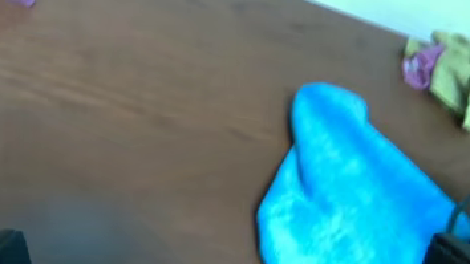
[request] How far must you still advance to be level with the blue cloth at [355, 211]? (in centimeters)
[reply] 25.5
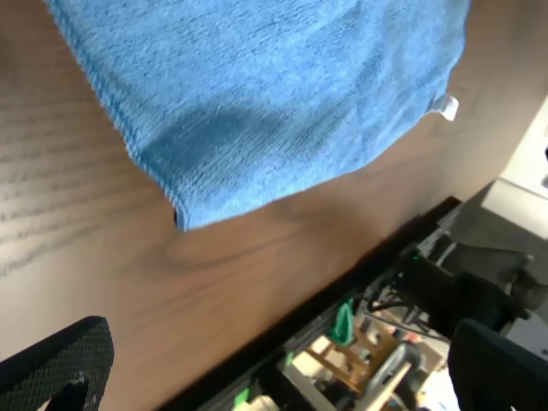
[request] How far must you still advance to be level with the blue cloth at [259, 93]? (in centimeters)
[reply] 12.3
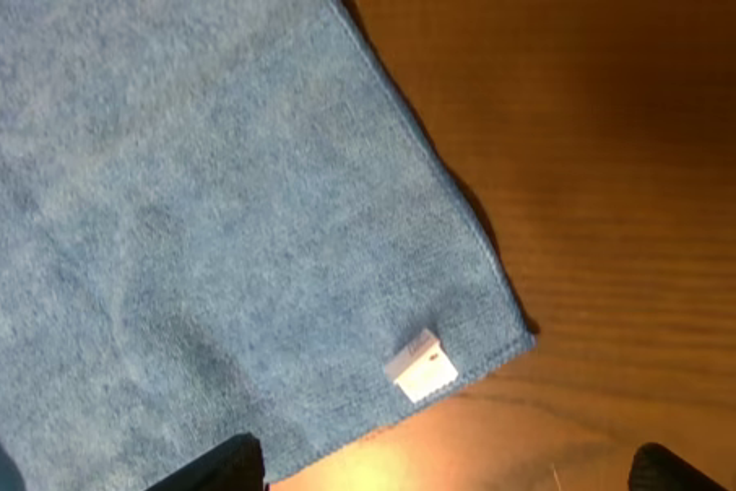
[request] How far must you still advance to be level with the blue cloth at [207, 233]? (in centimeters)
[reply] 12.1
